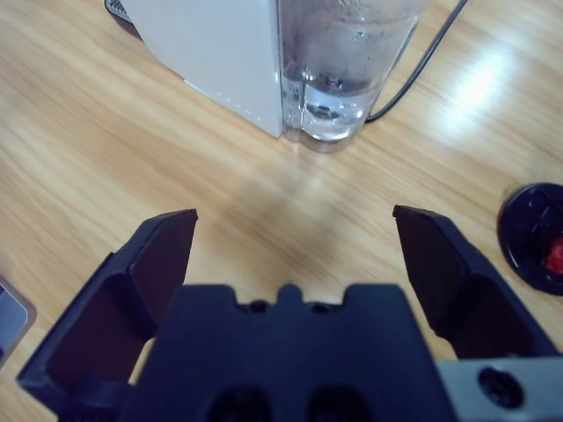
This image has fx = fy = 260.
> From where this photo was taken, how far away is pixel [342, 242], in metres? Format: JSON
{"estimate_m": 0.252}
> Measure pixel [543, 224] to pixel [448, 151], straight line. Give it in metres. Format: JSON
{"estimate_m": 0.111}
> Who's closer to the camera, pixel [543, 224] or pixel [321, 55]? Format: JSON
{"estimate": "pixel [321, 55]"}
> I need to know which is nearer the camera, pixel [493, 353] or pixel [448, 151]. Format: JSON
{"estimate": "pixel [493, 353]"}
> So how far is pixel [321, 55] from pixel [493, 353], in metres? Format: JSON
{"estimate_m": 0.168}
